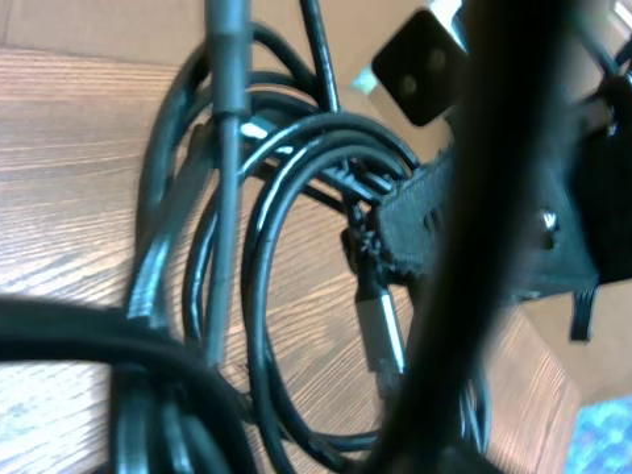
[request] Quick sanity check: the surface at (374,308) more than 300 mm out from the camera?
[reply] no
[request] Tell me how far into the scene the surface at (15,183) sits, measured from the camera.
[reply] 37.2 cm
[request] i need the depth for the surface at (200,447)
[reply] 6.4 cm
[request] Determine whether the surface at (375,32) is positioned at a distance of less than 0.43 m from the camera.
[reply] no
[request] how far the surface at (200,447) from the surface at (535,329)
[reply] 94.9 cm
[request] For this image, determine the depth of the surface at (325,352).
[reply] 49.3 cm
